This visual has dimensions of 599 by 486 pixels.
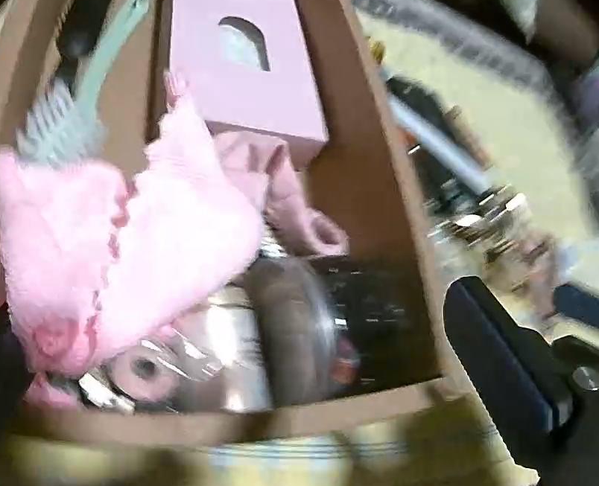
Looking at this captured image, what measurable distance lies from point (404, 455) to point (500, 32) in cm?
126.9

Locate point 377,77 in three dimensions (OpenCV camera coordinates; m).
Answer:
(0.055, -0.112, 0.298)

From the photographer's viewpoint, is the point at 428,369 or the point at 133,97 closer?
the point at 428,369

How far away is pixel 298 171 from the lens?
13.52 inches

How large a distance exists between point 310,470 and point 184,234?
0.551ft

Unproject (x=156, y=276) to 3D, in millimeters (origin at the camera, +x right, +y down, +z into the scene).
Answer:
(-56, 14, 175)

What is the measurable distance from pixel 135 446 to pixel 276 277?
0.11m

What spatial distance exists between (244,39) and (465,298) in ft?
0.97

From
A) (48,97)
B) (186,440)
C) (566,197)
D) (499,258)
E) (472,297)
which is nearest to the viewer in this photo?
(472,297)

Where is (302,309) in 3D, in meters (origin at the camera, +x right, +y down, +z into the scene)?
(0.001, 0.031, 0.210)

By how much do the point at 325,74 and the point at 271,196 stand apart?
0.13 metres

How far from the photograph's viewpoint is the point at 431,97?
465 millimetres

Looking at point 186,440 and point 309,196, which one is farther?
point 309,196

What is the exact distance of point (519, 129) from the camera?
58.6 centimetres

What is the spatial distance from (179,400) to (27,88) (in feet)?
0.60

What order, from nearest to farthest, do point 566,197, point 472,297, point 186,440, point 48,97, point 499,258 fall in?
point 472,297 < point 186,440 < point 48,97 < point 499,258 < point 566,197

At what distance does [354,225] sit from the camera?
29.3 cm

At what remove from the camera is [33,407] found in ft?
0.43

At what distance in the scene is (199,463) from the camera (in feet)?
0.74

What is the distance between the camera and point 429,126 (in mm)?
435

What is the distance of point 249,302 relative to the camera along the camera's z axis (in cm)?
23.2

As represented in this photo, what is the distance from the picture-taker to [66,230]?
0.16 metres

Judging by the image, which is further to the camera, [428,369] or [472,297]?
[428,369]
